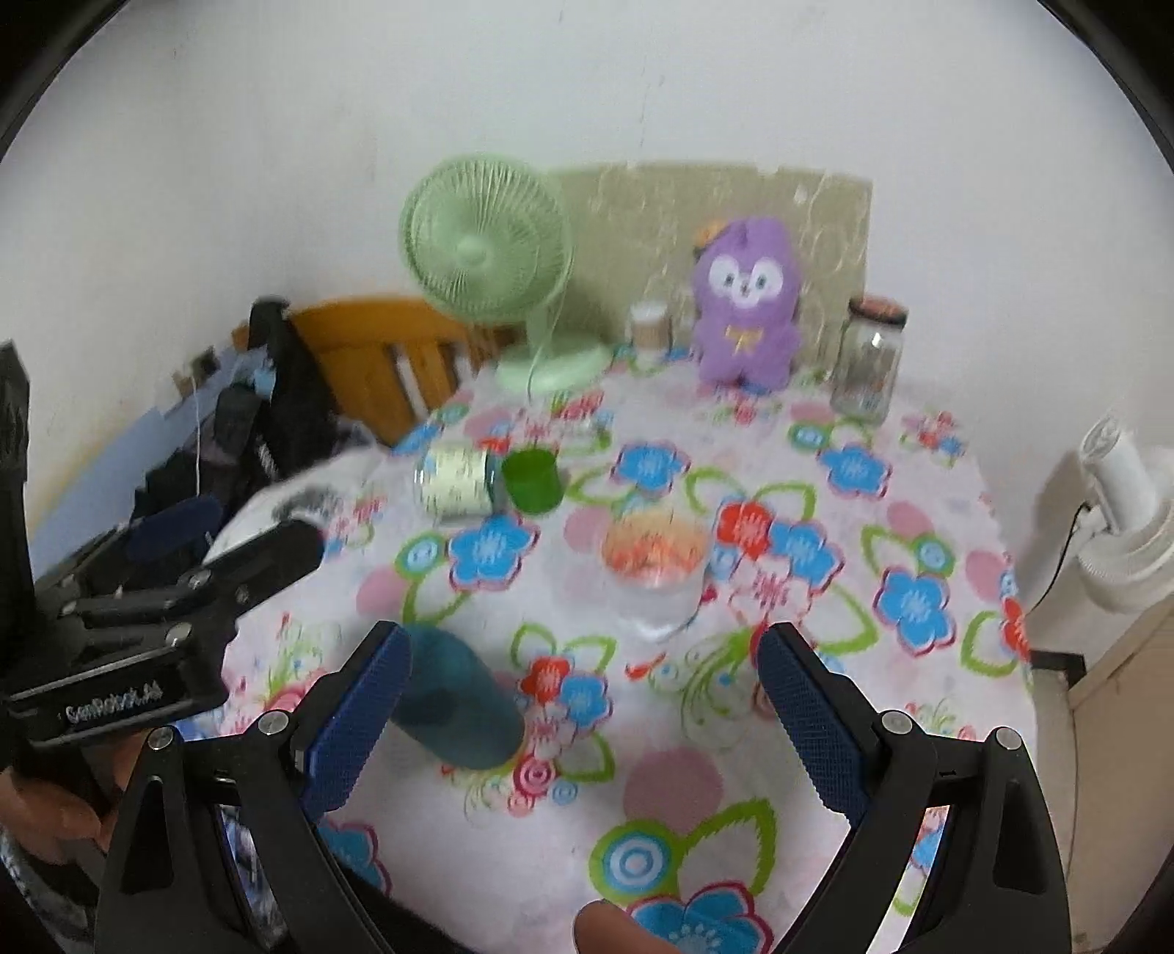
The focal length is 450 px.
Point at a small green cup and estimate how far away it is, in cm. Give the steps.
Position in the image: (532, 472)
Opposite edges: (524, 450), (540, 514)
Apparent size = sqrt((540 - 524)^2 + (514 - 450)^2) = 66 px
True size: about 6.4 cm
Distance from the camera = focal length * true size / apparent size = 450 * 6.4 / 66 = 43.6 cm
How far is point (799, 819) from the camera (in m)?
0.196
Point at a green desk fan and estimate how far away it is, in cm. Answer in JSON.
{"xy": [483, 227], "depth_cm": 41.2}
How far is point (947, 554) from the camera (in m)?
0.308
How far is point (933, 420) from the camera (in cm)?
44.9
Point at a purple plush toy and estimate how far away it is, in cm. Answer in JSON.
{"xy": [748, 279], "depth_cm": 46.9}
